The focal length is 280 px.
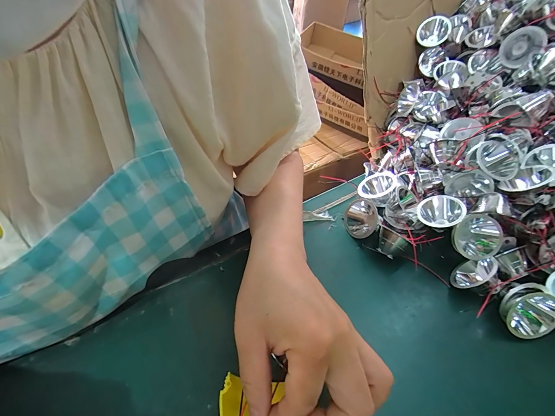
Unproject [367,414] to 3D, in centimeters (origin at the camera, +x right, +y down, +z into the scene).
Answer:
(4.8, 11.1, 14.8)

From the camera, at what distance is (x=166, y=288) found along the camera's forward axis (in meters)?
0.26

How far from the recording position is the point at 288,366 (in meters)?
0.15

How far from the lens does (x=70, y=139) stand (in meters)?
0.15

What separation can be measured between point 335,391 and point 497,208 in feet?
0.77

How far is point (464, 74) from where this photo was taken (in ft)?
1.25

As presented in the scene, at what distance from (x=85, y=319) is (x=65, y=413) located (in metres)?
0.06

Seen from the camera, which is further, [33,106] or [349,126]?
[349,126]

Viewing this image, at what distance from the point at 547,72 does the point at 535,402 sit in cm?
33.6

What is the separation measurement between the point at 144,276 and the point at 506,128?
0.37 meters

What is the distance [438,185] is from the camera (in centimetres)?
31.8

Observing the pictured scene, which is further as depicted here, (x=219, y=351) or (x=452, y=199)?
(x=452, y=199)

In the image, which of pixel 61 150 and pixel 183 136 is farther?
pixel 183 136

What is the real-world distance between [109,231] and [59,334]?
87 millimetres

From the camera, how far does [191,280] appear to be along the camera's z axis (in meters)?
0.27

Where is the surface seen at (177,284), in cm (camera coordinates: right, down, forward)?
(-9.6, 7.3, 26.5)

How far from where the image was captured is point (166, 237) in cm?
21.4

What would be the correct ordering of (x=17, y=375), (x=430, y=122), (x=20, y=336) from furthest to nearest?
1. (x=430, y=122)
2. (x=17, y=375)
3. (x=20, y=336)

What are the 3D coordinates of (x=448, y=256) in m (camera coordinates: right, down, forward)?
(0.176, 0.051, 0.287)

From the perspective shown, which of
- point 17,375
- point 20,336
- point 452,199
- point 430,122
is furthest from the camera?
point 430,122

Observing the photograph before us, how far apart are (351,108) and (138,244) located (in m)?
0.79

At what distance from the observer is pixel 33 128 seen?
14.4 cm

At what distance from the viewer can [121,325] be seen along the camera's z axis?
235 millimetres
